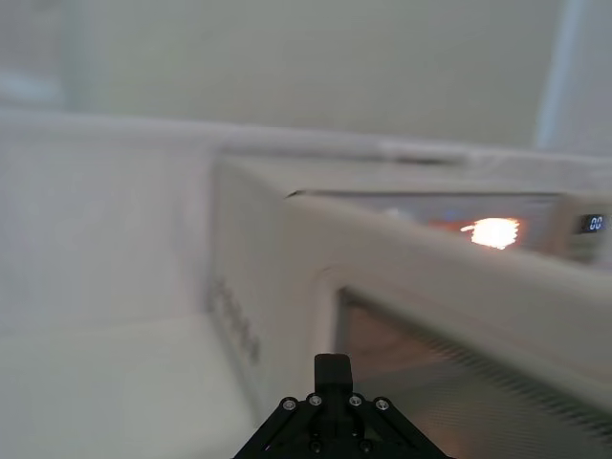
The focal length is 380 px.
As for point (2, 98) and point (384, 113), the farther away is point (384, 113).
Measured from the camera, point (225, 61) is 61.5 centimetres away.
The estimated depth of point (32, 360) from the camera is 46.6 centimetres.
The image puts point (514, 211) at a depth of 42.0 centimetres.
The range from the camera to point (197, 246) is 57.4 centimetres.
